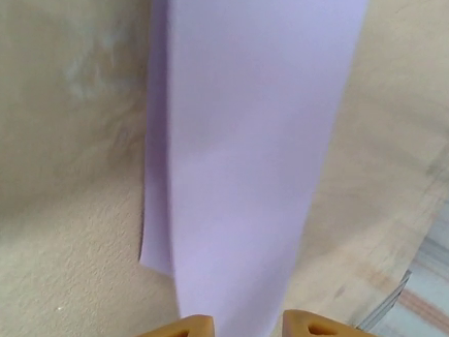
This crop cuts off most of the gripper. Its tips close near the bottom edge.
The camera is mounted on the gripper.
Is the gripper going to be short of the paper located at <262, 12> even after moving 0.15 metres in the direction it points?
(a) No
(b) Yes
a
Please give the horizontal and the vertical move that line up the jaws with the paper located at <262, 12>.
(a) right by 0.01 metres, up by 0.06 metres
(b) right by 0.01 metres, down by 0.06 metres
a
